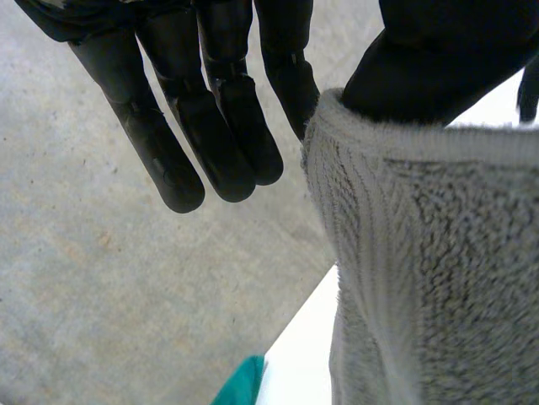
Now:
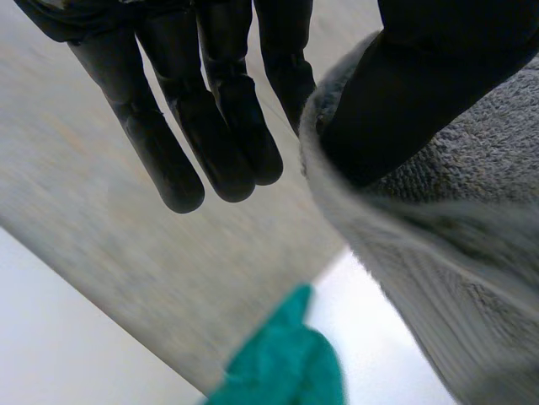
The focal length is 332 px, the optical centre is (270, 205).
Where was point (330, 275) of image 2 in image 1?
[282, 343]
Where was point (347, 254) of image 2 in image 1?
[298, 318]
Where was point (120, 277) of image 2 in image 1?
[44, 368]
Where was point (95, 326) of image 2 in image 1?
out of view
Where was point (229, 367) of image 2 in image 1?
out of view
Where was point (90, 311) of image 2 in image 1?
out of view
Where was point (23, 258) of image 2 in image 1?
out of view
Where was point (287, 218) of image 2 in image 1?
[233, 285]
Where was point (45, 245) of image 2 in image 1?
out of view
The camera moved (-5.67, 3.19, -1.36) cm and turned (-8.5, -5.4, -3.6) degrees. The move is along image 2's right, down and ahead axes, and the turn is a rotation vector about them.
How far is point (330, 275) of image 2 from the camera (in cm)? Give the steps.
Same point in image 1: (282, 343)
Lens distortion: small
Without the rotation = (282, 343) rotated by (8.5, 5.4, 3.6) degrees = (305, 290)
Parallax in x = 305 − 330 = -25 px
Pixels from centre = 305 − 270 = 35 px
Depth = (focal length × move right − pixels from centre × move ahead) / parallax = (332 × (-5.67) − 35 × (-1.36)) / (-25) = (-1882.44 − (-47.6)) / (-25) = -1834.84 / (-25) = 73.4 cm
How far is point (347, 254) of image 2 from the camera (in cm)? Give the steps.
Same point in image 1: (298, 318)
Lens distortion: small
Without the rotation = (298, 318) rotated by (8.5, 5.4, 3.6) degrees = (323, 269)
Parallax in x = 323 − 347 = -24 px
Pixels from centre = 323 − 270 = 53 px
Depth = (focal length × move right − pixels from centre × move ahead) / parallax = (332 × (-5.67) − 53 × (-1.36)) / (-24) = (-1882.44 − (-72.08)) / (-24) = -1810.36 / (-24) = 75.4 cm
